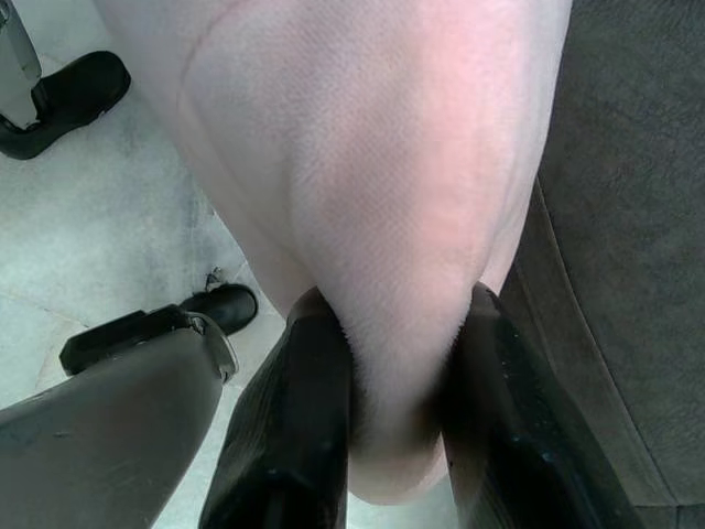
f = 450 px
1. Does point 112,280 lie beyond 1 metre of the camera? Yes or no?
no
